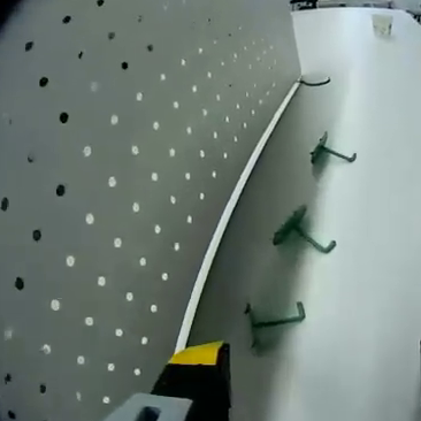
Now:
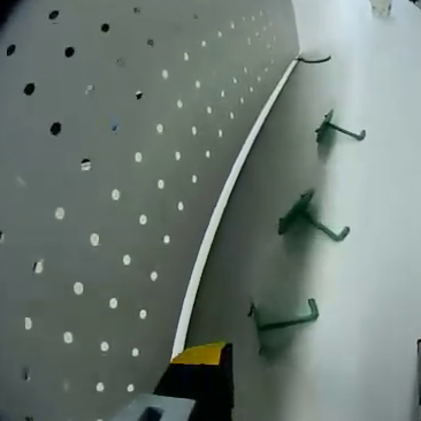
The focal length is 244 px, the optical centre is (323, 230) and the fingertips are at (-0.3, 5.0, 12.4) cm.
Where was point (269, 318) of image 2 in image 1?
[262, 317]
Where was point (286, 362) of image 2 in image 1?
[275, 355]
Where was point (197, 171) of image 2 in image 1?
[203, 189]
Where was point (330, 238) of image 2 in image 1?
[318, 250]
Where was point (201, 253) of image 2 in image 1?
[204, 267]
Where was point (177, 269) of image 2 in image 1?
[183, 276]
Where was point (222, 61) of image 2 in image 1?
[225, 86]
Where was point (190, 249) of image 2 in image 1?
[195, 258]
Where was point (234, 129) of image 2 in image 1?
[237, 153]
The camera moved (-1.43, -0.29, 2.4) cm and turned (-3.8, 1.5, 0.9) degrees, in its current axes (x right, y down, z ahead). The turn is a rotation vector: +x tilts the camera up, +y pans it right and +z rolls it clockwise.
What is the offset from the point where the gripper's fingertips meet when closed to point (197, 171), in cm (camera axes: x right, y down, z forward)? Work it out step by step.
Same point in image 1: (203, 189)
Lens distortion: too large to triangulate
Estimated depth ≈ 16.3 cm
Right of the camera ≈ -9.5 cm
Down from the camera ≈ -4.4 cm
Offset = (right, down, depth) - fingertips = (-9.5, -4.4, 16.3) - (-0.3, 5.0, 12.4) = (-9.2, -9.4, 3.9) cm
Would closing now pinch that exact spot? no
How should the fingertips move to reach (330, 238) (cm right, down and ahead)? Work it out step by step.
Same point in image 1: (318, 250)
Lens distortion: small
Corrected for the turn = (318, 250) rotated by (3.8, -1.5, -0.9) degrees = (312, 234)
Disparity in x = 312 - 330 = -18 px
Pixels from centre = 312 - 323 = -11 px
Depth = (focal length × move right - pixels from centre × move ahead) / disparity = (244 × (-1.43) - (-11) × 2.4) / (-18) = (-348.92 - (-26.4)) / (-18) = -322.52 / (-18) = 17.9 cm
Right of the camera = (x - centre x) × depth / focal length = (330 - 323) × 17.9 / 244 = 0.5 cm
Down from the camera = (y - centre y) × depth / focal length = (238 - 230) × 17.9 / 244 = 0.6 cm
Offset = (right, down, depth) - fingertips = (0.5, 0.6, 17.9) - (-0.3, 5.0, 12.4) = (0.8, -4.4, 5.5) cm
Would closing now pinch that exact spot? no
